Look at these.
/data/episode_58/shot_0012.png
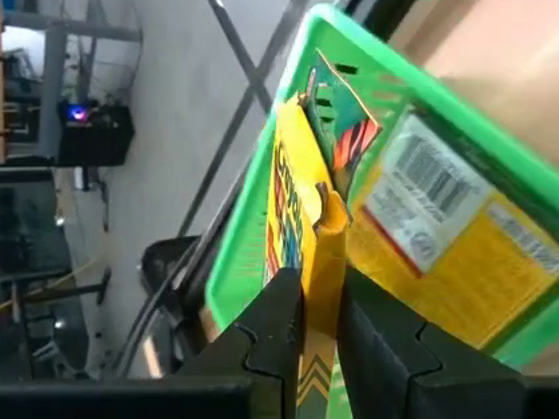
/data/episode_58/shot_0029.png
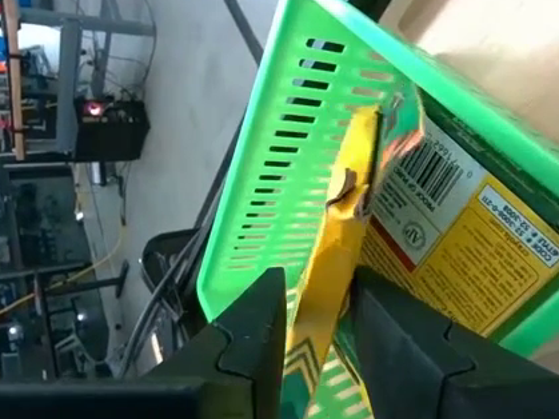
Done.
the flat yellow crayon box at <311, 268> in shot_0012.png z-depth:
91 millimeters
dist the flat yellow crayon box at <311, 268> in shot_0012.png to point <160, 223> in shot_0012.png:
2939 millimeters
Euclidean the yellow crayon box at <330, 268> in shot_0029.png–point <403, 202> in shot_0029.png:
50 millimeters
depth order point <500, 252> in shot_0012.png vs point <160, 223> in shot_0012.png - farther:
point <160, 223> in shot_0012.png
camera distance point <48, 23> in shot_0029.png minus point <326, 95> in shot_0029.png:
2438 millimeters
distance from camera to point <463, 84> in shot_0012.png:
159 millimeters
